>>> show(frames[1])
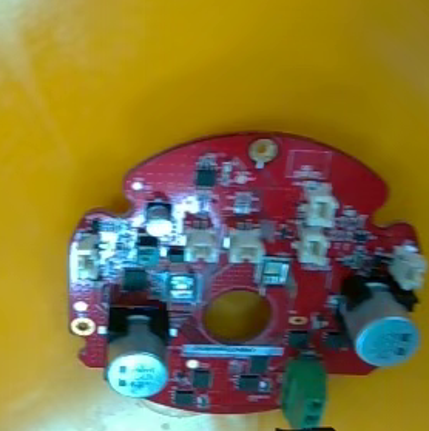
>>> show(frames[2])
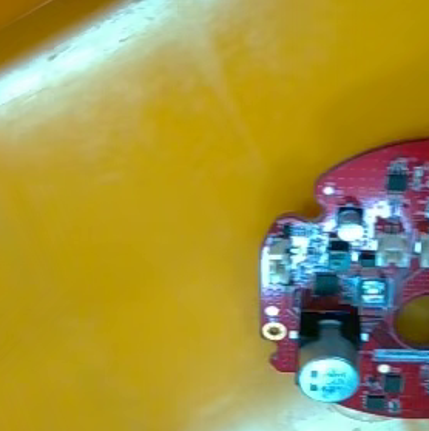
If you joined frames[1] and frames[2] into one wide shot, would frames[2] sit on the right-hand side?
No.
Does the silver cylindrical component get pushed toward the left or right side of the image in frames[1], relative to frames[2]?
Left.
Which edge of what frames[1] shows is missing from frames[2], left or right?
Right.
